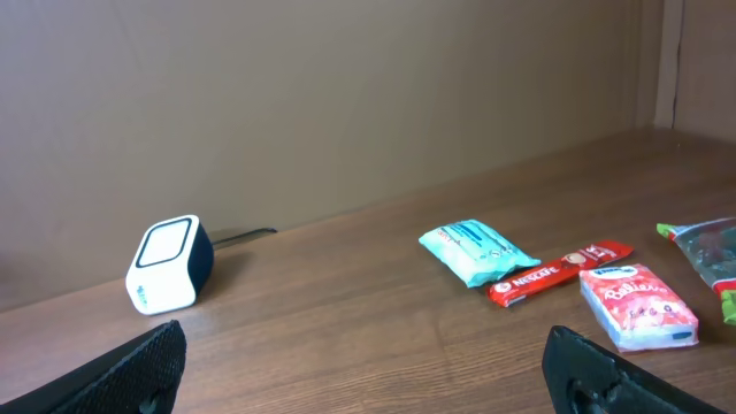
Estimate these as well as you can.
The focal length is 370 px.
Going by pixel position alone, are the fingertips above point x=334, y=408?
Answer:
yes
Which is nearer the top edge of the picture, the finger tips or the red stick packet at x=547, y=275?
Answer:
the red stick packet at x=547, y=275
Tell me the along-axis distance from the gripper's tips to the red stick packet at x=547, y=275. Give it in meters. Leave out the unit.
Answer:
0.226
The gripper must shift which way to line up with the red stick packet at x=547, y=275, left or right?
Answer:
right
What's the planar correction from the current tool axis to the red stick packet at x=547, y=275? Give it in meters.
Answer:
right 0.174 and down 0.137
